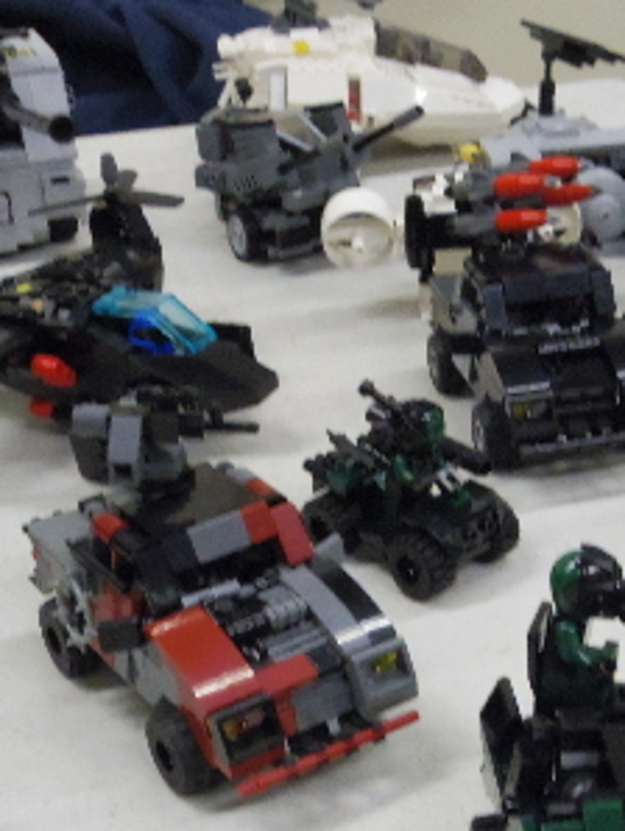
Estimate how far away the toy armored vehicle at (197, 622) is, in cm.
39.9
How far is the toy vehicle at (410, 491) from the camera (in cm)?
46.5
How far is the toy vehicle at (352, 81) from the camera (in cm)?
83.2
